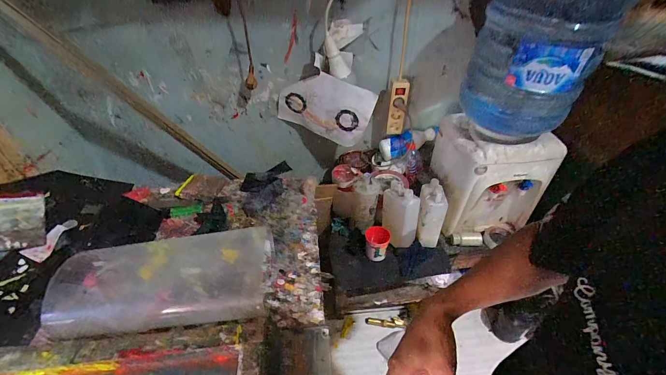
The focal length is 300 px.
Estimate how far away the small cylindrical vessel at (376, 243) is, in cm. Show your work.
Endpoints: (377, 225), (377, 261)
True size ≈ 11.0 cm
Size in pixels = 261 - 225 = 36 px
Distance from the camera = focal length × true size / size in pixels = 300 × 11.0 / 36 = 91.7 cm
